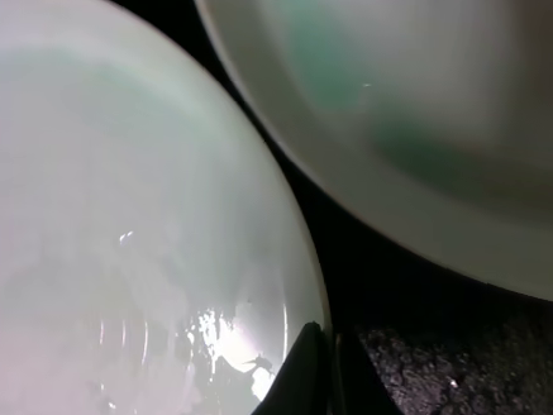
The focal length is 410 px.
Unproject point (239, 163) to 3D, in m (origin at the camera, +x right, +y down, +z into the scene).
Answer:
(-0.009, -0.012, 0.110)

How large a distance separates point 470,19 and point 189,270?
97 mm

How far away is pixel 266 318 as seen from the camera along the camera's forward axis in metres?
0.11

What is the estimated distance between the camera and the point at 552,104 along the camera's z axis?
0.08 metres

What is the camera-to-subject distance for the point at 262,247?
0.11 metres

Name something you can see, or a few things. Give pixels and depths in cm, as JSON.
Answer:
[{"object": "tray floor", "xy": [515, 372], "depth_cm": 9.5}]

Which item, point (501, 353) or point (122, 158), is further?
point (122, 158)

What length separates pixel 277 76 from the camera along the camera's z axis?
9.6 cm

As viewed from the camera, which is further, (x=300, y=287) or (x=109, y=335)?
(x=109, y=335)

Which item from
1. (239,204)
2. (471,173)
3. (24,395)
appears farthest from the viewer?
(24,395)

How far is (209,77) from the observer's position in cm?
11.0

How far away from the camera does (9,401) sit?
14.2 cm

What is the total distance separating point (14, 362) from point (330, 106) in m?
0.13

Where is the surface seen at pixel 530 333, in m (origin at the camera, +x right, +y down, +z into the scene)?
(0.062, 0.031, 0.093)

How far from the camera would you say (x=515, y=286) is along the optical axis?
0.244ft

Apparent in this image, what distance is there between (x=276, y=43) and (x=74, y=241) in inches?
3.35

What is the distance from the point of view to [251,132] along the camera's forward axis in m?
0.11

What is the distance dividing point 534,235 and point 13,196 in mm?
146
